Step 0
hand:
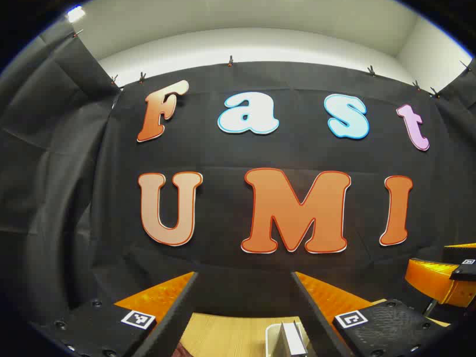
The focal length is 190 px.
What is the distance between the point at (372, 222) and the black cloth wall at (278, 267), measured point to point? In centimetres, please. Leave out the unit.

40.6

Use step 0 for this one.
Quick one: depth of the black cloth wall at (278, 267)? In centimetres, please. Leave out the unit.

58.7

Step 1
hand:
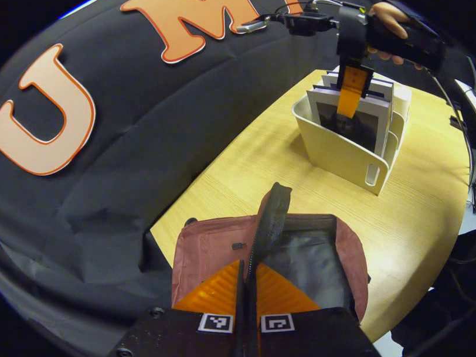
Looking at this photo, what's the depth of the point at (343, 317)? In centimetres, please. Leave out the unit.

5.0

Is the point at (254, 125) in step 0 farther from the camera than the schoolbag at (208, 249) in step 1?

yes

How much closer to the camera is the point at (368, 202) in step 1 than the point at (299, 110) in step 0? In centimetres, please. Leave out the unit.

29.6

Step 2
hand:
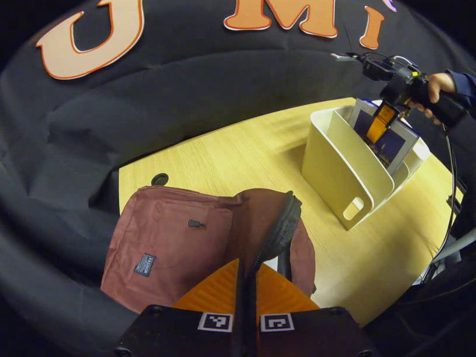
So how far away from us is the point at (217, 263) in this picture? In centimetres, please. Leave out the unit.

29.4

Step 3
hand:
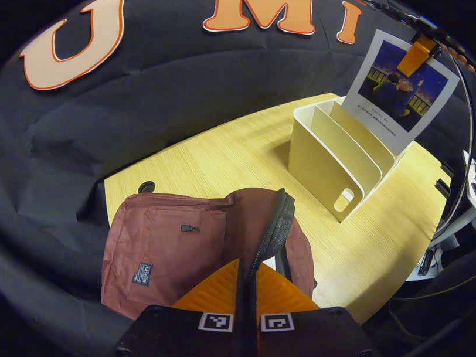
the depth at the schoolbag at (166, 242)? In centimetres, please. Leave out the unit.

30.8

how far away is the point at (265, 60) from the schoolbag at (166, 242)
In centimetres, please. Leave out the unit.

61.0

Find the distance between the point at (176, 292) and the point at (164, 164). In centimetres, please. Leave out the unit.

43.4

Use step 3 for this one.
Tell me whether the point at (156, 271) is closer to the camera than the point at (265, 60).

yes

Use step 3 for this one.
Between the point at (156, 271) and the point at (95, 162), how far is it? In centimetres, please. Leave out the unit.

42.0

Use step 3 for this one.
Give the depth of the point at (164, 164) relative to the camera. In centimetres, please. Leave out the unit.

56.3

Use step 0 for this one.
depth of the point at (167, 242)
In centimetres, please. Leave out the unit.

64.7

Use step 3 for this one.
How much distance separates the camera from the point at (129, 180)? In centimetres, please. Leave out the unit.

53.0

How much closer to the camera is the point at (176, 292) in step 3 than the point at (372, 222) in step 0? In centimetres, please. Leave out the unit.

31.3

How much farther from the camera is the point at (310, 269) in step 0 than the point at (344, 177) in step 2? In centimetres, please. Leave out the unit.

23.7

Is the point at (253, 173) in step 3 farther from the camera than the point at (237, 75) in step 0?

no

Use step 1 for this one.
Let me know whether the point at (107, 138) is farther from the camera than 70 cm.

no

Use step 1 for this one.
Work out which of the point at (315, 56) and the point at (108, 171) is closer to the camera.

point at (108, 171)

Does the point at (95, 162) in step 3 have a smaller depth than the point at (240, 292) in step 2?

no

